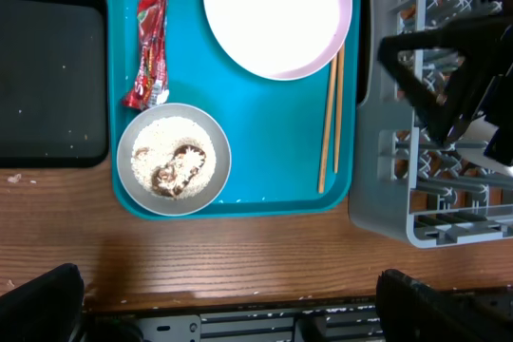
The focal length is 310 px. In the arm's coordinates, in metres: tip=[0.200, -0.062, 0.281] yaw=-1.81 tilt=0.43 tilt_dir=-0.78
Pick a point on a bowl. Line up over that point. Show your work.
Bowl: at (174, 159)
Where the gripper would land: (176, 181)
Error right in the picture: about -0.002 m
Error up in the picture: about 0.024 m
Picture right, in the arm's axes = (cos(yaw), sin(yaw)) = (cos(-1.81), sin(-1.81)) = (-0.237, -0.972)
Picture up, in the arm's axes = (-sin(yaw), cos(yaw)) = (0.972, -0.237)
Move = error right * picture right + error up * picture up = -0.002 * (-0.237, -0.972) + 0.024 * (0.972, -0.237) = (0.024, -0.004) m
Target = tip + move = (0.200, -0.062) + (0.024, -0.004) = (0.224, -0.066) m
Distance to move = sqrt(0.024^2 + (-0.004)^2) = 0.024 m
Lined up before the move (within 0.02 m)? 0.024 >= 0.02, so no
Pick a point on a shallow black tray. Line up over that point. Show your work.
Shallow black tray: at (16, 81)
Where the gripper would land: (176, 181)
Error right in the picture: about -0.167 m
Error up in the picture: about 0.106 m
Picture right, in the arm's axes = (cos(yaw), sin(yaw)) = (cos(-1.81), sin(-1.81)) = (-0.237, -0.972)
Picture up, in the arm's axes = (-sin(yaw), cos(yaw)) = (0.972, -0.237)
Move = error right * picture right + error up * picture up = -0.167 * (-0.237, -0.972) + 0.106 * (0.972, -0.237) = (0.143, 0.137) m
Target = tip + move = (0.200, -0.062) + (0.143, 0.137) = (0.343, 0.075) m
Distance to move = sqrt(0.143^2 + 0.137^2) = 0.198 m
Lined up before the move (within 0.02 m)? 0.198 >= 0.02, so no
